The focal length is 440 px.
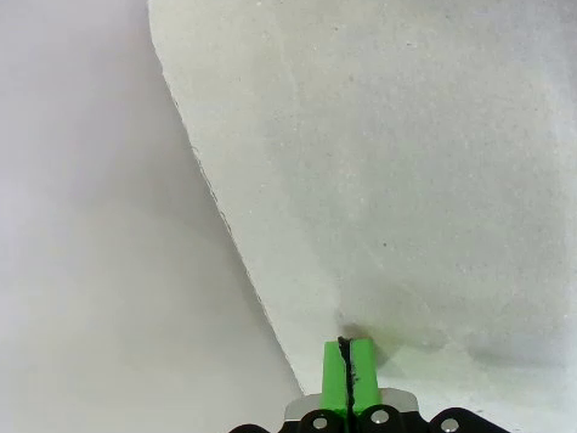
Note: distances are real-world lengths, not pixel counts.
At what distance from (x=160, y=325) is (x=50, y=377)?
0.303 feet

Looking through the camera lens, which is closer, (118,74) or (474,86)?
(474,86)

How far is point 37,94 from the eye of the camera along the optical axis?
6.58 inches

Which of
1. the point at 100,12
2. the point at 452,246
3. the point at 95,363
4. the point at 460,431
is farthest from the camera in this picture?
the point at 95,363

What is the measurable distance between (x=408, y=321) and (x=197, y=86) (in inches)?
4.19

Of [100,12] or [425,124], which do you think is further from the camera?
[100,12]

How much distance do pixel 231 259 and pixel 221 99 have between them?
0.079m

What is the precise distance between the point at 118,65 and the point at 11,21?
0.198 feet

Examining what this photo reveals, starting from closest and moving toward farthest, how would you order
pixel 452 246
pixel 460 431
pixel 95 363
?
pixel 460 431, pixel 452 246, pixel 95 363

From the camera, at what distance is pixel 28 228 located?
0.190 meters

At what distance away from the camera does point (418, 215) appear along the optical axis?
117mm

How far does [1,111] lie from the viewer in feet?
0.555

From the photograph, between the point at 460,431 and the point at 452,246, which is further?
the point at 452,246

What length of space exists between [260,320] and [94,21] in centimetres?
15.5

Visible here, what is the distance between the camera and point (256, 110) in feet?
0.441

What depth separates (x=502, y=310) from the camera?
0.114 metres

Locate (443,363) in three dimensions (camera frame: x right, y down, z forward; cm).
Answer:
(5.2, 4.9, 13.5)

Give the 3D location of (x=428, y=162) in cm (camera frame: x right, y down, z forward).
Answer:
(3.6, -1.4, 10.8)

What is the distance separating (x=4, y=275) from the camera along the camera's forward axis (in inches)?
7.91

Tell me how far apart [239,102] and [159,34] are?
0.148 feet

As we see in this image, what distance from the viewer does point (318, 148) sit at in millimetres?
127

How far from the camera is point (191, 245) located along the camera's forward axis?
193 millimetres

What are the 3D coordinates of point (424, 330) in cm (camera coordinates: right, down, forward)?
(4.4, 3.7, 13.4)
